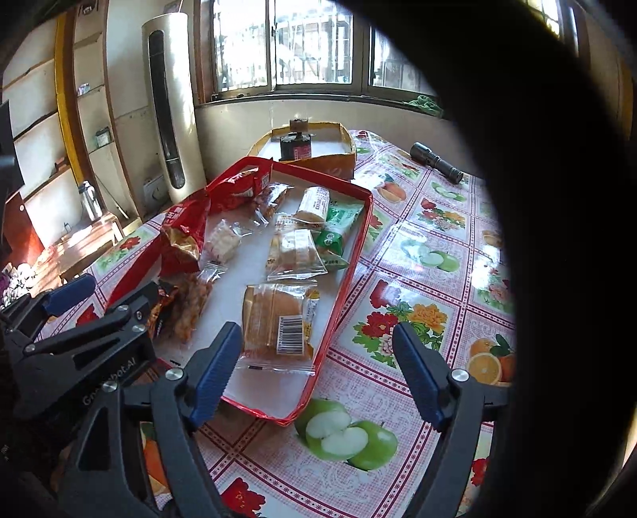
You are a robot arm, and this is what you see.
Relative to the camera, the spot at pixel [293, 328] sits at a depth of 0.169 m.
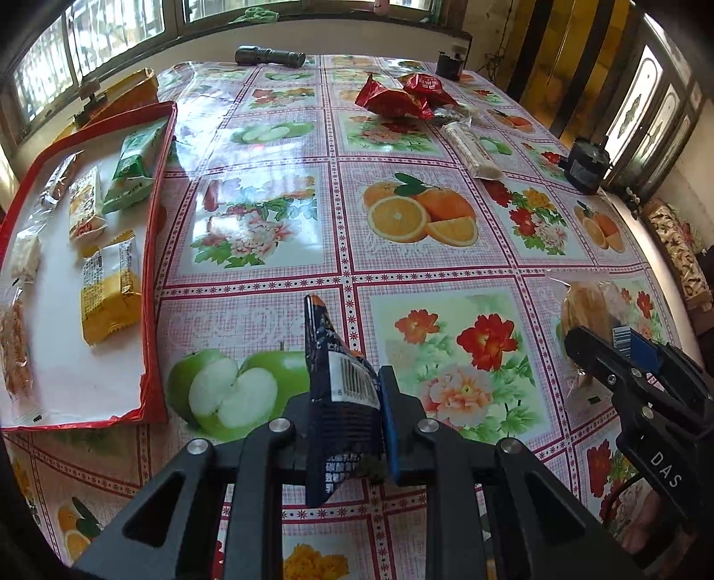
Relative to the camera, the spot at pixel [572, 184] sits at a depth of 0.252 m.
